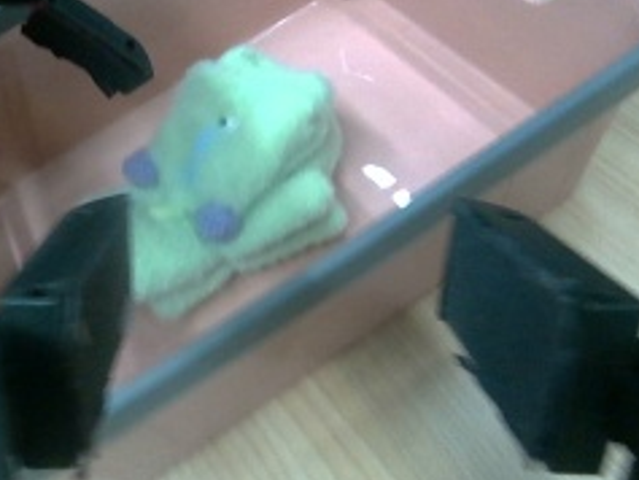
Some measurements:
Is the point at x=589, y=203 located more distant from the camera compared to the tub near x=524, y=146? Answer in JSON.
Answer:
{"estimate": true}
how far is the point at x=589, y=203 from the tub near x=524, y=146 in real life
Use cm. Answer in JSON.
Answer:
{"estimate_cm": 10.0}
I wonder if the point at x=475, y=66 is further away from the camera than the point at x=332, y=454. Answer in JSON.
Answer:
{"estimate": true}
